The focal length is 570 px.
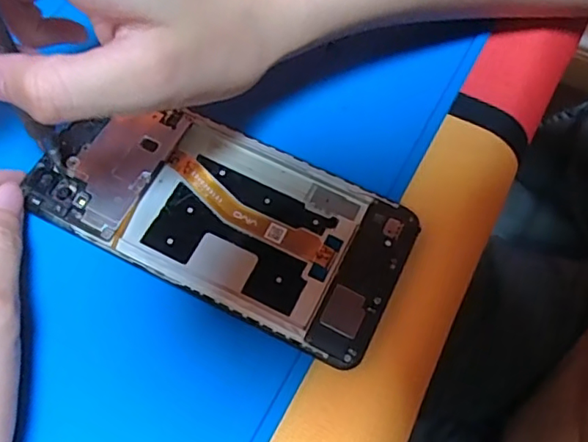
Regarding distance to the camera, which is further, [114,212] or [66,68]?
[114,212]

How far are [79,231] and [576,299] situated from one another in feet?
1.221

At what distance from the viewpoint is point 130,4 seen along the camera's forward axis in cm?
15.9

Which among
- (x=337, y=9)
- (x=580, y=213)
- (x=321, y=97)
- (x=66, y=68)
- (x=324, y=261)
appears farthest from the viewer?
(x=580, y=213)

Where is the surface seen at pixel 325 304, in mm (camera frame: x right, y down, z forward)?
(12, 31, 214)

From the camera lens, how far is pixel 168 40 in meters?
0.167

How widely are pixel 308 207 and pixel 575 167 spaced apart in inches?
16.91

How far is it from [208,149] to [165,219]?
0.037 m

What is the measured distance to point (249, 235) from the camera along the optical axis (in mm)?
229

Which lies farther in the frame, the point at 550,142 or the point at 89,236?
the point at 550,142

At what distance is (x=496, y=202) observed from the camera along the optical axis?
25.8 centimetres

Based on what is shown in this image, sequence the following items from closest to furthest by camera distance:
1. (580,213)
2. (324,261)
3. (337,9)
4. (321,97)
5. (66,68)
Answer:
(66,68) < (337,9) < (324,261) < (321,97) < (580,213)

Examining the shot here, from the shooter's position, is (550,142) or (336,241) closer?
(336,241)

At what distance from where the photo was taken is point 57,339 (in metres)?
0.216

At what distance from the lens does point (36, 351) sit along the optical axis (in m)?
0.212

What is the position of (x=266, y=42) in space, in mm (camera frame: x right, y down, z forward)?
(-9, -62, 197)

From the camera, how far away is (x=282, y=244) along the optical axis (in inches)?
9.00

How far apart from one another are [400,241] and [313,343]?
0.177 ft

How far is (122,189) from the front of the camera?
0.231m

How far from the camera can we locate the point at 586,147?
555 millimetres

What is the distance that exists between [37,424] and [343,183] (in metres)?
0.146

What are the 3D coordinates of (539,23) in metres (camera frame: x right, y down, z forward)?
(0.123, -0.098, 0.285)

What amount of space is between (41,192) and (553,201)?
1.666 ft
